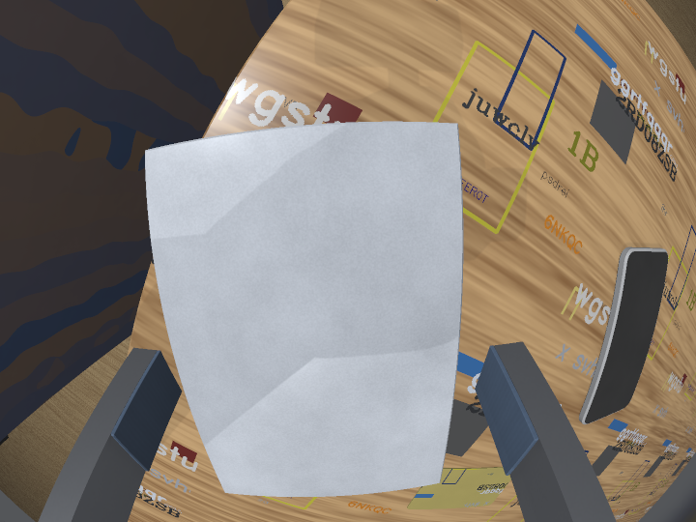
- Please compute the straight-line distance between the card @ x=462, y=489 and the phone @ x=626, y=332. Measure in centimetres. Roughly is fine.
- Approximately 18 centimetres.
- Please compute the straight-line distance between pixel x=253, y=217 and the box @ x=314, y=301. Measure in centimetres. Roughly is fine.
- Approximately 4 centimetres.
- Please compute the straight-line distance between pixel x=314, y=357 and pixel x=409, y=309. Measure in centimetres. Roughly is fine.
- Approximately 4 centimetres.
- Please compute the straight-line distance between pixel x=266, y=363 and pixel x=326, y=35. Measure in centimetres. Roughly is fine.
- Approximately 16 centimetres.
